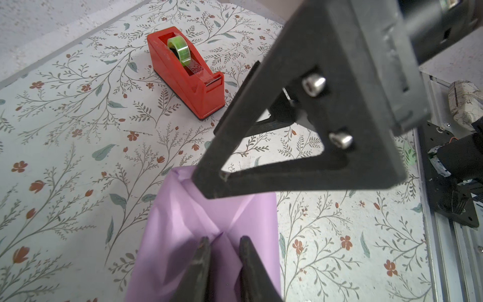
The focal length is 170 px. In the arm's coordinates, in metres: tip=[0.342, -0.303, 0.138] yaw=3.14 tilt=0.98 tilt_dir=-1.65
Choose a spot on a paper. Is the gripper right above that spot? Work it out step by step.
Paper: pixel (209, 217)
Where the gripper would land: (225, 246)
Offset right in the image ~ -0.010 m
Offset up in the image ~ 0.014 m
Image right, in the arm's axes = (cos(yaw), sin(yaw)) = (cos(3.14), sin(3.14)) = (-1.000, 0.002)
Image up, in the arm's axes = (-sin(yaw), cos(yaw)) = (-0.002, -1.000)
Move = offset right * image right + offset up * image up = -0.010 * (-1.000, 0.002) + 0.014 * (-0.002, -1.000) = (0.010, -0.014) m
Goal = tip + move = (0.342, -0.303) + (0.010, -0.014) = (0.352, -0.317) m
Distance to move = sqrt(0.010**2 + (-0.014)**2) = 0.017 m
Lined up (within 0.02 m)? 0.017 < 0.02, so yes
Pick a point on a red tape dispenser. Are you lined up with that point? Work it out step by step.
Red tape dispenser: pixel (183, 73)
Where the gripper would land: (225, 246)
Offset right in the image ~ -0.057 m
Offset up in the image ~ 0.231 m
Image right, in the arm's axes = (cos(yaw), sin(yaw)) = (cos(3.14), sin(3.14)) = (-1.000, 0.002)
Image up, in the arm's axes = (-sin(yaw), cos(yaw)) = (-0.002, -1.000)
Move = offset right * image right + offset up * image up = -0.057 * (-1.000, 0.002) + 0.231 * (-0.002, -1.000) = (0.057, -0.231) m
Goal = tip + move = (0.342, -0.303) + (0.057, -0.231) = (0.399, -0.534) m
Distance to move = sqrt(0.057**2 + (-0.231)**2) = 0.238 m
Lined up (within 0.02 m)? 0.238 >= 0.02, so no
